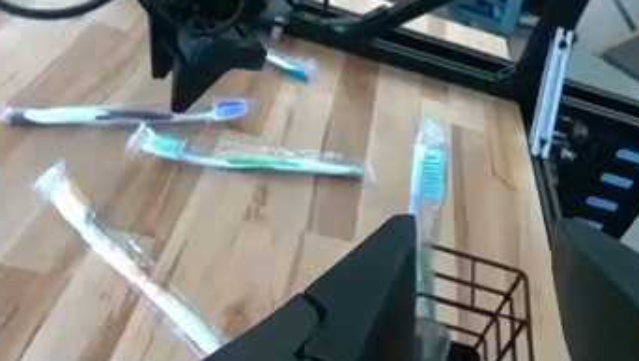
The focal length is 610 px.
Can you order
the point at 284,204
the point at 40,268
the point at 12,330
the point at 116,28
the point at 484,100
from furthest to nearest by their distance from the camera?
the point at 484,100
the point at 116,28
the point at 284,204
the point at 40,268
the point at 12,330

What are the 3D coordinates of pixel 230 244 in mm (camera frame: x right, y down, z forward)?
(-63, 47, 473)

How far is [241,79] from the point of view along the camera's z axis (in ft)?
2.107

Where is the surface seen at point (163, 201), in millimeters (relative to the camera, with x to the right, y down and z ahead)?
(-116, 15, 492)

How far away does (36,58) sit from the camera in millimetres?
592

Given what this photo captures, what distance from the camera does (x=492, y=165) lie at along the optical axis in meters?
0.626

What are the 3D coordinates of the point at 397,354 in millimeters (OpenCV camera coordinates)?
(11, 24, 85)

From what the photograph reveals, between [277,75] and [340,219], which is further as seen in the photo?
[277,75]

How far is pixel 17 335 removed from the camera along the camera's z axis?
38.9cm

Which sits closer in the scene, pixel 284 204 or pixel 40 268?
pixel 40 268

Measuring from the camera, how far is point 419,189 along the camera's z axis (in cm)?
29.7

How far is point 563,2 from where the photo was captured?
0.652 meters

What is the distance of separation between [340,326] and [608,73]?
3353 millimetres

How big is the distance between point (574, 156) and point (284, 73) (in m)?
0.401

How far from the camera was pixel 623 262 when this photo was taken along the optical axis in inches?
3.10

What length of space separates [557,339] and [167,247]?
0.997 ft

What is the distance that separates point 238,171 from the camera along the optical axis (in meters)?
0.536

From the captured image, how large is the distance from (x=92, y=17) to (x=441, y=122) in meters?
0.383

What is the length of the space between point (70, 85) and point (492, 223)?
15.69 inches

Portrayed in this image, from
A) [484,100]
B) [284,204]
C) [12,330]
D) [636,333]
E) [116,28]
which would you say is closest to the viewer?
[636,333]

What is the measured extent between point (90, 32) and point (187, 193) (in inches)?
9.67

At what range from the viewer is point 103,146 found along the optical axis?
0.523m

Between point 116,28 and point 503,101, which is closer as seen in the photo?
point 116,28
